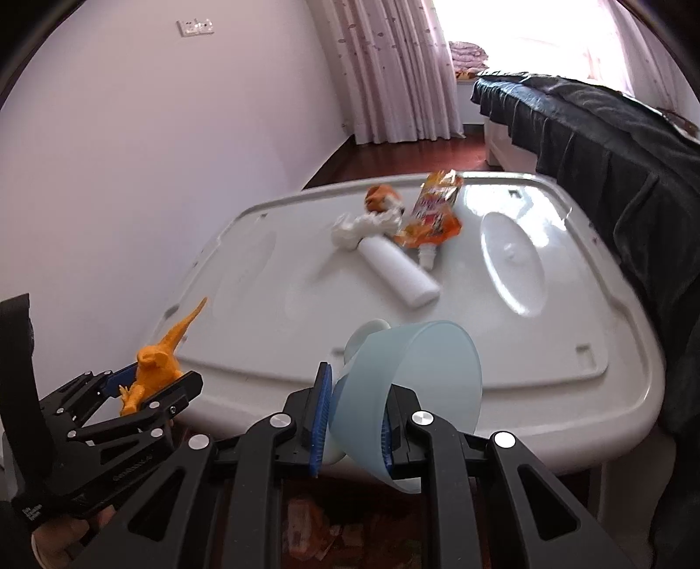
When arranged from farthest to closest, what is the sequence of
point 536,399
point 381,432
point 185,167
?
point 185,167
point 536,399
point 381,432

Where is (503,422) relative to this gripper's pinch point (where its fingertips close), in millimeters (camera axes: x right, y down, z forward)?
(108, 50, 30)

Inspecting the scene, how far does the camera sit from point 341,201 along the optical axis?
44.4 centimetres

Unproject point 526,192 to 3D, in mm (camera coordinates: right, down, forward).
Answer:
(284, -181, 344)

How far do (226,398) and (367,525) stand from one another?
0.364m

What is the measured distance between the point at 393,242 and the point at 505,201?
0.659 feet

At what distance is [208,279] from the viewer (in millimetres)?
388

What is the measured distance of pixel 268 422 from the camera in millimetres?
75

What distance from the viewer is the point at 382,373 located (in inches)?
3.41

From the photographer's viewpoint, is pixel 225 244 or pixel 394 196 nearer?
pixel 394 196

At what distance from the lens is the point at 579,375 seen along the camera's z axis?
0.518 feet

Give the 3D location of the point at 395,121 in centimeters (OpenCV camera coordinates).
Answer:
(30.0, -129.9, 158.5)

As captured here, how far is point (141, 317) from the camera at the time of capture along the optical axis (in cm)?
51.0

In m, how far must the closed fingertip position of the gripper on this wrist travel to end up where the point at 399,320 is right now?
0.129

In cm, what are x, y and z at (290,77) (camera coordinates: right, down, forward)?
(-31.9, -115.5, 98.2)

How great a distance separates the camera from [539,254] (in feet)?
0.846

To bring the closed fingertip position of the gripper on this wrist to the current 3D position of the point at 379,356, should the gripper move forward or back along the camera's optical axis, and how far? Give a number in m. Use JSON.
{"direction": "back", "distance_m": 0.038}

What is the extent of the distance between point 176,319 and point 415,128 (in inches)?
76.36

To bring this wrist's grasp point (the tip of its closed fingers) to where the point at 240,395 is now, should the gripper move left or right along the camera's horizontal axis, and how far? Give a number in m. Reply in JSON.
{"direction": "left", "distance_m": 0.110}

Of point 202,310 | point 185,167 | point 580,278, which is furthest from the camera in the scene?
point 185,167

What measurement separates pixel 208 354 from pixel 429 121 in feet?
6.450

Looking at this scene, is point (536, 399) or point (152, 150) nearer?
point (536, 399)

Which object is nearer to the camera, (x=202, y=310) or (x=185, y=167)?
(x=202, y=310)

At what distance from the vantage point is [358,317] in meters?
0.264

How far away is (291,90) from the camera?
102.0cm

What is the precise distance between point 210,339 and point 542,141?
2.363 feet

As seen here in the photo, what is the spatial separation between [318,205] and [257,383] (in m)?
0.333
